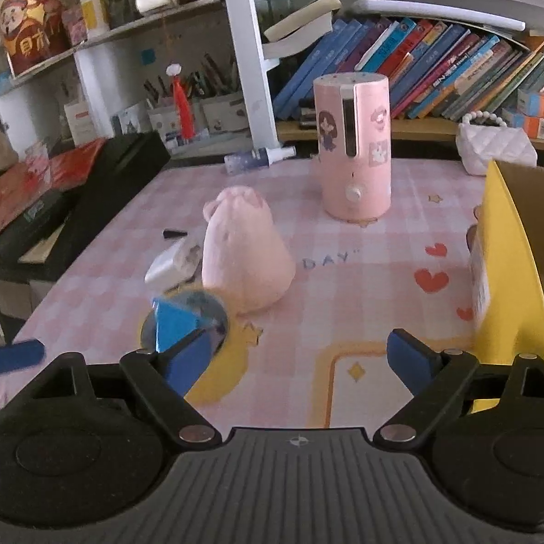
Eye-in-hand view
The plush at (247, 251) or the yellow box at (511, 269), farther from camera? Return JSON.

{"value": "plush"}

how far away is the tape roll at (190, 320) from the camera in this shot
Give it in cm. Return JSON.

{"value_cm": 22.5}

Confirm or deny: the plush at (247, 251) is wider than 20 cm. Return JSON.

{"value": false}

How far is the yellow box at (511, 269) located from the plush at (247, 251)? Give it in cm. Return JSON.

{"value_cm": 19.5}

